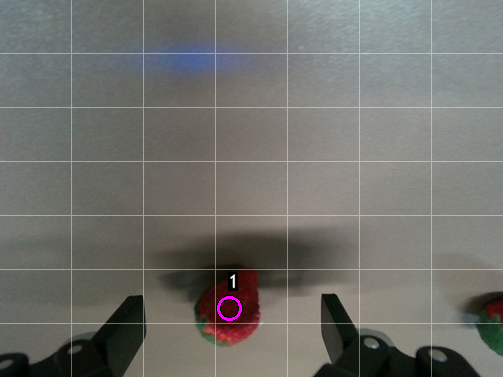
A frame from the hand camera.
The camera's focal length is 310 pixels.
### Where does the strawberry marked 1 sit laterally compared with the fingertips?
1 millimetre to the left.

